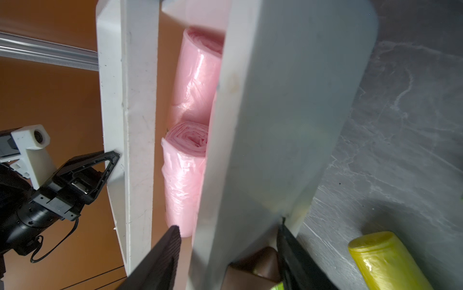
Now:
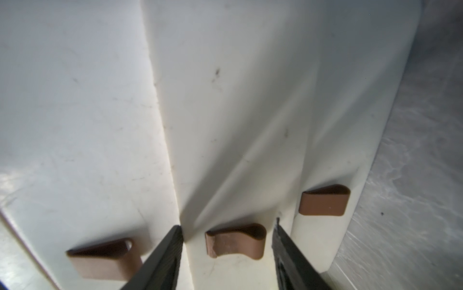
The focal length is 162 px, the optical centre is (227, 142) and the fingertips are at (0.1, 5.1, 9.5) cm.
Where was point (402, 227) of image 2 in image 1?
[350, 189]
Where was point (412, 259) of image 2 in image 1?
[353, 206]
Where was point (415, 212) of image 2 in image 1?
[357, 180]
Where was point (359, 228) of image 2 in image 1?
[324, 195]
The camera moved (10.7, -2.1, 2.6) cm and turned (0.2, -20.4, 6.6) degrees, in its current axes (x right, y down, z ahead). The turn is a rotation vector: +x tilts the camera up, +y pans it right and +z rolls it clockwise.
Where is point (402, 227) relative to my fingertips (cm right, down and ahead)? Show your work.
In image 1: (350, 189)
Lens distortion: small
Without the rotation = (350, 189) rotated by (-0.2, 20.4, -6.6) degrees = (491, 187)
Disparity in x = 491 - 402 = 89 px
Pixels from centre = 491 - 227 = 264 px
Depth = (focal length * move right - pixels from centre * move ahead) / disparity = (162 * 10.7 - 264 * 2.6) / 89 = (1733.4 - 686.4) / 89 = 1047 / 89 = 11.8 cm
Right of the camera ≈ 12.8 cm
Down from the camera ≈ 5.8 cm
Offset = (right, down, depth) - fingertips = (12.8, 5.8, 11.8) - (0.1, 5.1, 9.5) = (12.7, 0.7, 2.3) cm
Between the fingers? no
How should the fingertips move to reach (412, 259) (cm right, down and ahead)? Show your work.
In image 1: (353, 206)
Lens distortion: small
Without the rotation = (353, 206) rotated by (-0.2, 20.4, -6.6) degrees = (502, 213)
Disparity in x = 502 - 412 = 90 px
Pixels from centre = 502 - 227 = 275 px
Depth = (focal length * move right - pixels from centre * move ahead) / disparity = (162 * 10.7 - 275 * 2.6) / 90 = (1733.4 - 715) / 90 = 1018.4 / 90 = 11.3 cm
Right of the camera ≈ 13.0 cm
Down from the camera ≈ 7.6 cm
Offset = (right, down, depth) - fingertips = (13.0, 7.6, 11.3) - (0.1, 5.1, 9.5) = (12.9, 2.5, 1.8) cm
Between the fingers? no
